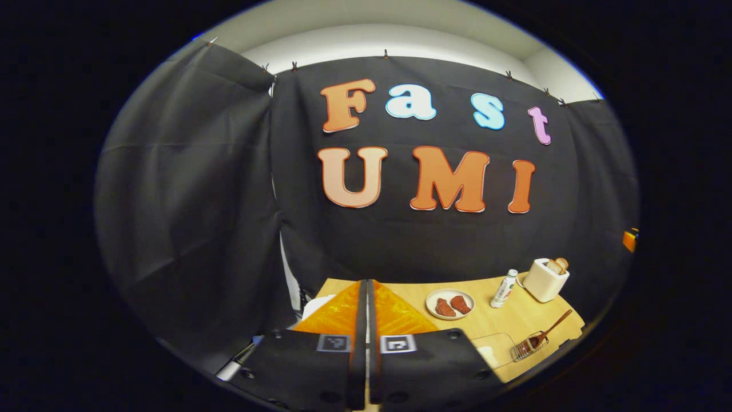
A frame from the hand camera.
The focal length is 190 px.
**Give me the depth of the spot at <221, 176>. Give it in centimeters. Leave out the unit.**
53.5

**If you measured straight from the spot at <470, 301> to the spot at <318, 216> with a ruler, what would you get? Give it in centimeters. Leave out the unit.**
83.7

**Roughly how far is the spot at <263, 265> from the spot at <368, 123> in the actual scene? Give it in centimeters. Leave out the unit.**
92.3

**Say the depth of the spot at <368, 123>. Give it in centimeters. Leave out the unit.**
71.9

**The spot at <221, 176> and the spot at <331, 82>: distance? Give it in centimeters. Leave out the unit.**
69.1

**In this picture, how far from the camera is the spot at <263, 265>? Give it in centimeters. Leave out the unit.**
78.7

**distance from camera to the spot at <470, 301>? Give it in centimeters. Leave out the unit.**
54.6

